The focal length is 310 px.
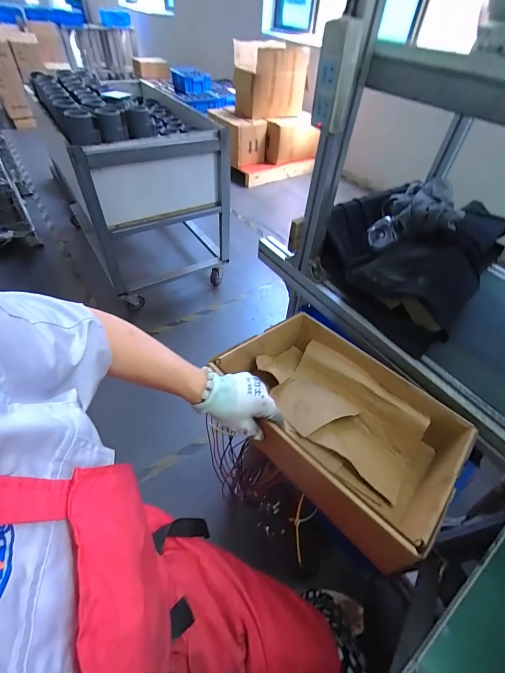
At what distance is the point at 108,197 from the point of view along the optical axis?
48.52 inches

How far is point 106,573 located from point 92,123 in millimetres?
1357

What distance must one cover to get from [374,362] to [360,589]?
0.710 metres

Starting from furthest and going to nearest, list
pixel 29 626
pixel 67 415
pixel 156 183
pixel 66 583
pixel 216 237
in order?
pixel 216 237 > pixel 156 183 > pixel 67 415 > pixel 66 583 > pixel 29 626

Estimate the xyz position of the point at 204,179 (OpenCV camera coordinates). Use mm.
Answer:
(-219, -713, 1397)

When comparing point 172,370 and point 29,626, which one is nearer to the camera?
point 29,626

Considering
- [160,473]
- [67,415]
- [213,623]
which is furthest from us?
[160,473]

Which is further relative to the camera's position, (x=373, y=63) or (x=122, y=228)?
(x=122, y=228)

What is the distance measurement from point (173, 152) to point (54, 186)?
1.531 metres

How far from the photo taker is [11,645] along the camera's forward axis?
15.0 centimetres

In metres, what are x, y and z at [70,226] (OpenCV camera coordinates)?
(-1.268, -0.764, 2.142)

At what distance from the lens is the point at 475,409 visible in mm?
527

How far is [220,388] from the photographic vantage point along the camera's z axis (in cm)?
41.4

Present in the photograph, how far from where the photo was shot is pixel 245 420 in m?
0.427

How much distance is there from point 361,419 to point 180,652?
15.97 inches

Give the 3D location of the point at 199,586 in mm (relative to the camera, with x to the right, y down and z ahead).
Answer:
(-67, 314, 387)

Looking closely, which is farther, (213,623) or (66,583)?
(213,623)

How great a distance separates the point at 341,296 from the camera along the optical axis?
711 mm

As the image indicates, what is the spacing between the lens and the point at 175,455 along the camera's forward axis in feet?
3.710

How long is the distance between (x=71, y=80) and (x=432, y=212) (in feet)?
5.632

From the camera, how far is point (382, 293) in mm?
628

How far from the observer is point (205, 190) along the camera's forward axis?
1.421 metres

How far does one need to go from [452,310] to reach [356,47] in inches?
18.37
